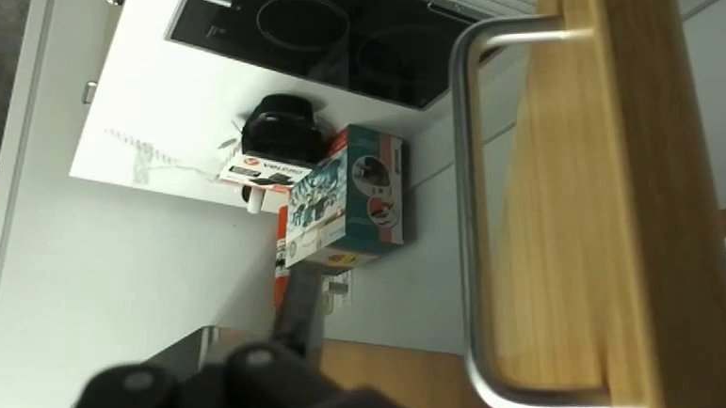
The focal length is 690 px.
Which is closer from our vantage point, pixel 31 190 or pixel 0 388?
pixel 0 388

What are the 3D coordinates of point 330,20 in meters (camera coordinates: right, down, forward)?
(-0.052, -0.292, 1.096)

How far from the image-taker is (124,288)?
5.592 ft

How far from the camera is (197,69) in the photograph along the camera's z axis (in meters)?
1.236

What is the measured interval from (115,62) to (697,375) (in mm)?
1237

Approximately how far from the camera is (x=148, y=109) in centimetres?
138.5

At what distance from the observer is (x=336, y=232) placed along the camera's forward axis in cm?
134.8

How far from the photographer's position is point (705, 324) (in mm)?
128

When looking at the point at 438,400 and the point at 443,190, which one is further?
the point at 443,190

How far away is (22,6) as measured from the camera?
2606mm

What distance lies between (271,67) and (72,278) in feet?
2.680

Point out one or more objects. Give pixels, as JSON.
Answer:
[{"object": "metal handle", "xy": [467, 194]}, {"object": "wooden cabinet door", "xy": [610, 221]}]

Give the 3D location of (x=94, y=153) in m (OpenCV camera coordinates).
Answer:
(-0.615, -0.116, 1.589)

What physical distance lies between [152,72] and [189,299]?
0.692 meters

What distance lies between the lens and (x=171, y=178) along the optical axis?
1709 millimetres

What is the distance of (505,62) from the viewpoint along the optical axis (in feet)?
3.902

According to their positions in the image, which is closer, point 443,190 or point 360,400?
point 360,400

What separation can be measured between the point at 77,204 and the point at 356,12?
1.015 meters
